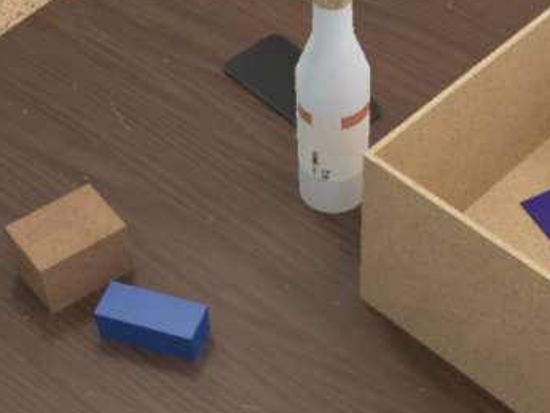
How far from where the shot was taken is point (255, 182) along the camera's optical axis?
112.7cm

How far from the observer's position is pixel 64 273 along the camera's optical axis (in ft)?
3.333

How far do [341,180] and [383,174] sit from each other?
165mm

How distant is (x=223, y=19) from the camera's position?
127.5 centimetres

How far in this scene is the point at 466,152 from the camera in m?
1.028

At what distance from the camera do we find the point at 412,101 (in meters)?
1.189

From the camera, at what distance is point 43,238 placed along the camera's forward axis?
1.020 meters

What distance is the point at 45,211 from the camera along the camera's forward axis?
1.039 metres

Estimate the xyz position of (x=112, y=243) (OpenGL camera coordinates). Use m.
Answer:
(-0.131, -0.030, -1.029)

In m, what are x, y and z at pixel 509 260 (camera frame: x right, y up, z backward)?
(0.159, -0.037, -0.851)

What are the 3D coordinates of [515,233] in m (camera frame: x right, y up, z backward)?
(0.206, -0.023, -1.073)

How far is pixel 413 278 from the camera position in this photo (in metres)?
0.958

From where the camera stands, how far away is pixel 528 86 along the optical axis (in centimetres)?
105.1
